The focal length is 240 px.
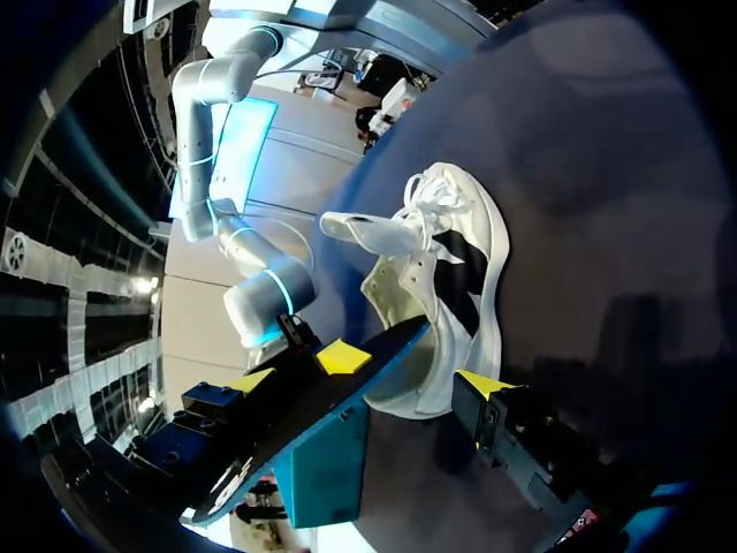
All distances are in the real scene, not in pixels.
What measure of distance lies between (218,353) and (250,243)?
203.2cm

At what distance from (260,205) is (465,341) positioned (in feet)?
7.593

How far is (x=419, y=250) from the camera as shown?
201 millimetres

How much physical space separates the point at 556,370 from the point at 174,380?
2.724m

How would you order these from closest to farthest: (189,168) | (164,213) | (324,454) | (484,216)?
(484,216)
(324,454)
(189,168)
(164,213)

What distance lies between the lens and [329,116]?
246.6cm

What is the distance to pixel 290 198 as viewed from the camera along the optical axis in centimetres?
221.5

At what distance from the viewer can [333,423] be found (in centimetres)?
36.6

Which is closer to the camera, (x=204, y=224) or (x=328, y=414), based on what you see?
(x=328, y=414)

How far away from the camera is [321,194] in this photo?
2365 mm

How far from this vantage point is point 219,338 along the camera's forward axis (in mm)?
1939

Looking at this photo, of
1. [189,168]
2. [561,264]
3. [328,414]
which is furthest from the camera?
[189,168]

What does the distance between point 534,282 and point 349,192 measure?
0.617 m

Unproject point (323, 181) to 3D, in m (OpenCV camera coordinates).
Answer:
(-0.454, -1.059, 2.384)

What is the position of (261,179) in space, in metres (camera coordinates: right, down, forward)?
(-1.026, -1.015, 2.094)

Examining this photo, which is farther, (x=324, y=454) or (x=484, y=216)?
(x=324, y=454)

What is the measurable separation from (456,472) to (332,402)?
0.211 metres

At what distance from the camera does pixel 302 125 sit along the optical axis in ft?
7.609

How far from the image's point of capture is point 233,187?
1557 mm

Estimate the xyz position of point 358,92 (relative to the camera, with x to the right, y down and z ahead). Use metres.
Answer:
(-0.089, -2.266, 2.268)

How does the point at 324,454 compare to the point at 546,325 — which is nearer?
the point at 546,325

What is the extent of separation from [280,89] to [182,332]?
3063 mm

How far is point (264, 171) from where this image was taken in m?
2.109
